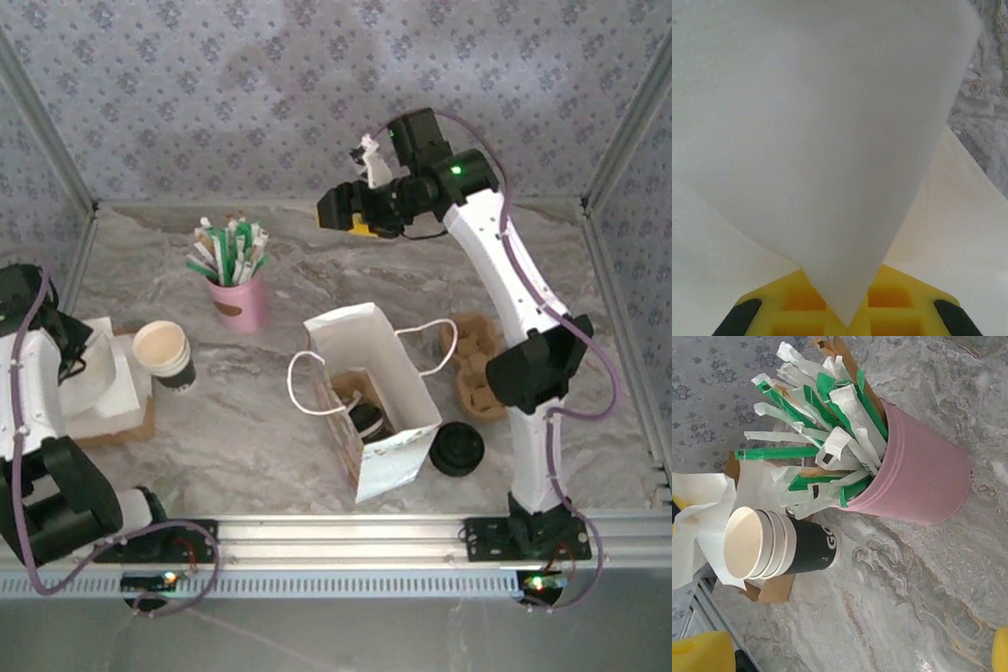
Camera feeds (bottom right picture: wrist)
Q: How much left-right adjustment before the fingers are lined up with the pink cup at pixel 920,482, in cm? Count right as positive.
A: +5.5
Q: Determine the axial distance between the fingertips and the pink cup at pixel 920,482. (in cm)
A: 22.9
